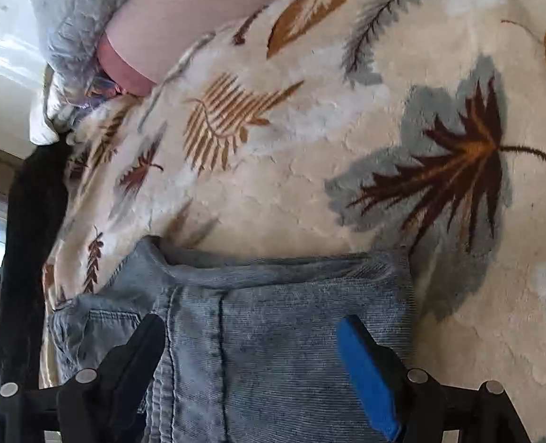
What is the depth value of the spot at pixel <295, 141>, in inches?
8.7 in
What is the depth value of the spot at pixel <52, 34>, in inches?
15.3 in
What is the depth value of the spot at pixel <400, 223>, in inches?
6.1 in
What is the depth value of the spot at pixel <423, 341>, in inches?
4.9 in
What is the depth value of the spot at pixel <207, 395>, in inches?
6.3 in
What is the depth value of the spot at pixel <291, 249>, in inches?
7.5 in
